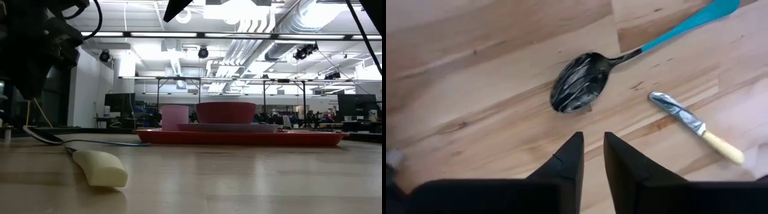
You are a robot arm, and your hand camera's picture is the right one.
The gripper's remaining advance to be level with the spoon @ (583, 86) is 1.8 inches.
